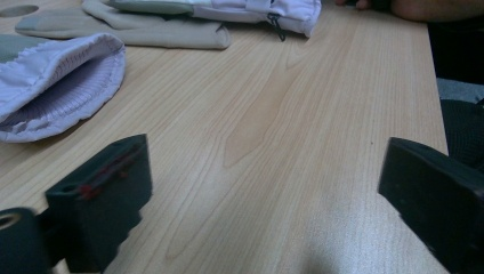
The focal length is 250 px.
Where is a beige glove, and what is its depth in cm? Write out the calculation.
Location: (142, 30)
Endpoints: (31, 15), (227, 32)
Size in the image = sqrt((227 - 31)**2 + (32 - 15)**2) = 197 px
Physical size ~ 23.2 cm
Distance from the camera = focal length * physical size / size in the image = 250 * 23.2 / 197 = 29.4 cm
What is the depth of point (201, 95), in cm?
20.6
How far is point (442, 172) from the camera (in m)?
0.065
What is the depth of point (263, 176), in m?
0.150
